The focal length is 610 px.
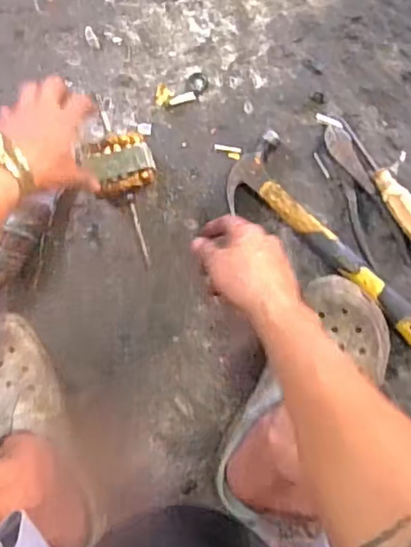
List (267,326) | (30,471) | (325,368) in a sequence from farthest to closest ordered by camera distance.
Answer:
1. (30,471)
2. (267,326)
3. (325,368)

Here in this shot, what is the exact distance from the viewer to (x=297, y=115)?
0.69 metres

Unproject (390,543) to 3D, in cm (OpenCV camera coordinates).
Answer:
(9.7, 14.3, 36.3)

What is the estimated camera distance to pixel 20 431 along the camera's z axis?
2.064 feet

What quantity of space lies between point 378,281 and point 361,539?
14.23 inches

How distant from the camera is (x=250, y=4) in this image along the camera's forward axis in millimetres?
681

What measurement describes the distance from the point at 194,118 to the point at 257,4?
0.15 meters

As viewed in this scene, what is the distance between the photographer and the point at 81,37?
679 mm

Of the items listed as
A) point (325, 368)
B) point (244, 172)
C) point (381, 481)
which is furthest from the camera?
point (244, 172)

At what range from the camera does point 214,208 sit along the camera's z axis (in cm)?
70.1

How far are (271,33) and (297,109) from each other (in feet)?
0.30

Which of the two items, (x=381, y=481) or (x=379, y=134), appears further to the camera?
(x=379, y=134)

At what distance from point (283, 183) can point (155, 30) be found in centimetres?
23.3

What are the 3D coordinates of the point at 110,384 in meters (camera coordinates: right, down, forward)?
(-0.113, 0.127, 0.720)

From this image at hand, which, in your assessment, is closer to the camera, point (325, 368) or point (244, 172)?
point (325, 368)

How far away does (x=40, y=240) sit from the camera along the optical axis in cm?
69.2

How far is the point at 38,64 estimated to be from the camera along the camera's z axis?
2.237ft

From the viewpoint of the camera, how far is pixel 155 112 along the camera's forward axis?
69.2 centimetres

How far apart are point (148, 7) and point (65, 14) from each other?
0.10 metres

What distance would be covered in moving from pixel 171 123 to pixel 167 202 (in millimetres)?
93

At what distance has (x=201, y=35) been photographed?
68.3cm

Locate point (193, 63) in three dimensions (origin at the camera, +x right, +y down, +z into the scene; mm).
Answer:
(-15, -245, 687)

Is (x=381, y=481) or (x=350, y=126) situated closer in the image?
(x=381, y=481)
